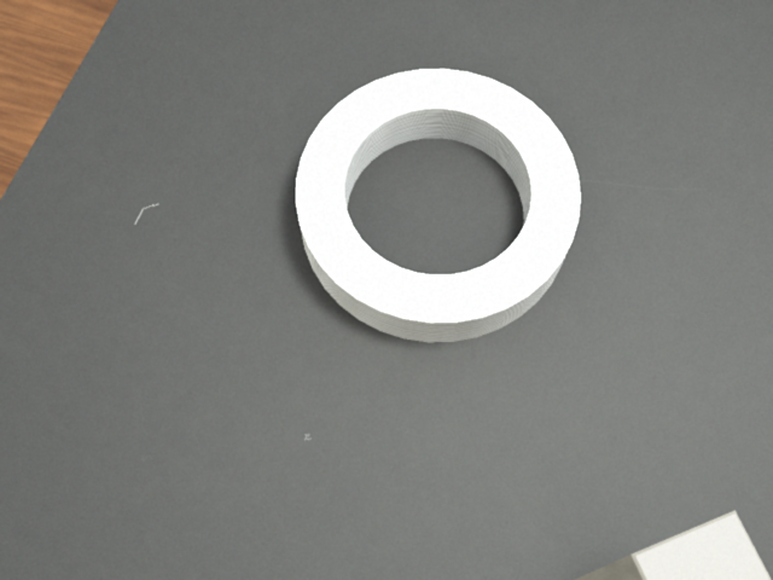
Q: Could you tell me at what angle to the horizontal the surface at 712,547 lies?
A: roughly 0 degrees
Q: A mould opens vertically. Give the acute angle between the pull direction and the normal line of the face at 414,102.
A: roughly 0 degrees
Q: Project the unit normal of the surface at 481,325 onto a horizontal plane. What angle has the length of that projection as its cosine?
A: roughly 0 degrees
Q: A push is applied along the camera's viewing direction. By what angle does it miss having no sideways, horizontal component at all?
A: roughly 22 degrees
